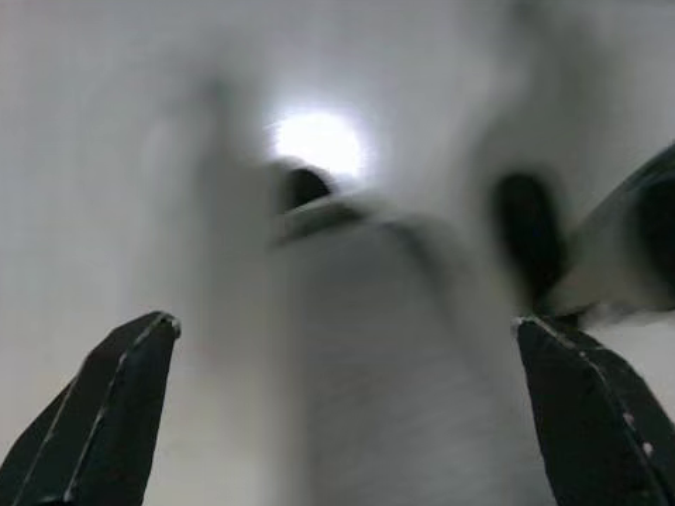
The spot at (605, 482) is how far from the camera?
[a] 14.1cm
[b] 8.0cm
[b]

Find the distance between the spot at (623, 472) and the spot at (567, 337).
[a] 2.6cm
[b] 5.0cm
[c] 9.6cm
[a]

How far into the scene is the spot at (212, 147), counting from the camera?
[a] 34.0cm
[b] 60.9cm
[c] 19.0cm
[d] 10.6cm
[b]

quick check: the spot at (623, 472) or the spot at (547, 202) closer to cam?
[a] the spot at (623, 472)
[b] the spot at (547, 202)
[a]

How far do you reckon the spot at (605, 482) is from the spot at (593, 384)?
1.4cm

How far does the spot at (567, 337) lie from the point of view of this shot?
[a] 5.1cm
[b] 9.8cm
[b]

What's the camera's distance to the spot at (593, 384)?
[a] 4.3cm
[b] 6.1cm
[c] 8.6cm
[c]

Estimate the camera's range to the spot at (141, 353).
[a] 15.3cm
[b] 9.1cm
[c] 43.9cm
[d] 25.9cm
[b]

